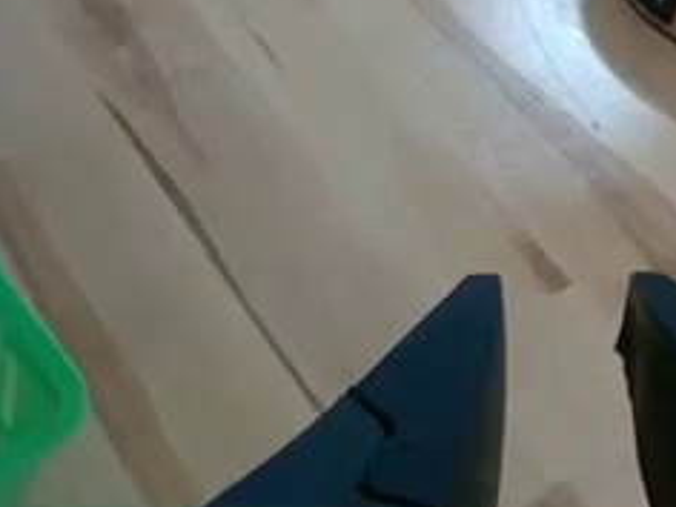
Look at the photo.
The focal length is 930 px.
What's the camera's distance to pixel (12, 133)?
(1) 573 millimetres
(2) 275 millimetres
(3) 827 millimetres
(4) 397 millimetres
2
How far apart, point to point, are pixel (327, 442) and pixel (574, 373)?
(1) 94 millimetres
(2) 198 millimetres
2
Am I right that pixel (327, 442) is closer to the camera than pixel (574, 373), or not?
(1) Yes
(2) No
1
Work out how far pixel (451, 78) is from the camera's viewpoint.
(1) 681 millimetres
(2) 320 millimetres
2
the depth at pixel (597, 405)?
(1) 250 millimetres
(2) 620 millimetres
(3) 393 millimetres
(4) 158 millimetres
1
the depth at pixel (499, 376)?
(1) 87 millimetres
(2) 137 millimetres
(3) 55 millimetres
1
